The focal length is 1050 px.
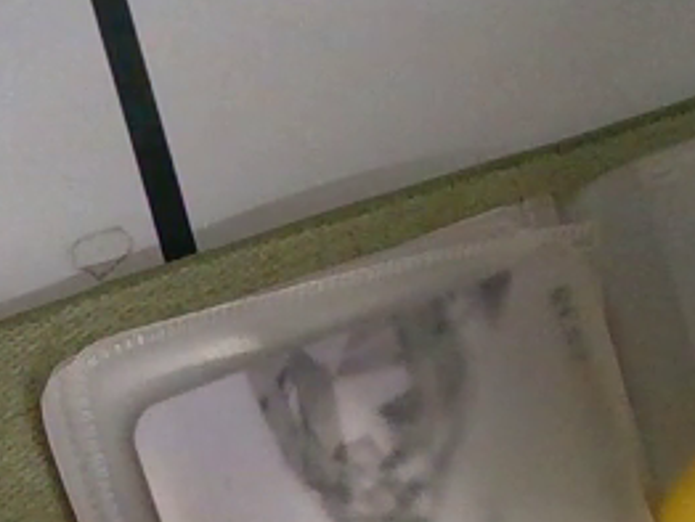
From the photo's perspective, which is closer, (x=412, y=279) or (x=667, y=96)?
(x=412, y=279)

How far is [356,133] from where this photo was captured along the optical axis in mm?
118

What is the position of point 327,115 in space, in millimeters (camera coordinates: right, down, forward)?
(-2, -15, 116)

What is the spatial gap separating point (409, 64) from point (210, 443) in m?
0.05

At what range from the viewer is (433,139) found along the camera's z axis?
12.6cm

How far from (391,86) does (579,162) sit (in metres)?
0.03

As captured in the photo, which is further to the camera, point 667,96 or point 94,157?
point 667,96

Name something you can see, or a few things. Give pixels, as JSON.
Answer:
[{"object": "clear sleeve", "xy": [99, 438]}]

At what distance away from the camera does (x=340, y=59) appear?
11.9 centimetres

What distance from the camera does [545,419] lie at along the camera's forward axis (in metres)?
0.12

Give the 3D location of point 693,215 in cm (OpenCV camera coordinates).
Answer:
(4.5, -0.5, 14.9)

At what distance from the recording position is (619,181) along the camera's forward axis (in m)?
0.14

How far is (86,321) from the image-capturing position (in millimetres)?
92

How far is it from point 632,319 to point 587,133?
2.6cm

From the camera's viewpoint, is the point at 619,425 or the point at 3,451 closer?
the point at 3,451

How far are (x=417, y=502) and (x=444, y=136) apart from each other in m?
0.04

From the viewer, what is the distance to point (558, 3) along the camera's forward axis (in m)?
0.14

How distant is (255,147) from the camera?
0.11 m
